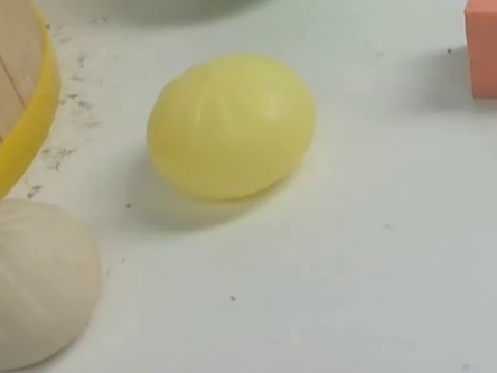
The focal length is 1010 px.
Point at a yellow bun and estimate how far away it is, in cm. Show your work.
Position in the image: (234, 112)
Opposite edges: (150, 154), (313, 100)
Apparent size = √((313 − 150)² + (154 − 100)²) = 172 px
Actual size ≈ 5.3 cm
Depth = focal length × actual size / apparent size = 1010 × 5.3 / 172 = 31.1 cm
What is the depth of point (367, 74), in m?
0.367
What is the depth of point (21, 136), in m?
0.354
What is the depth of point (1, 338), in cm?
27.3
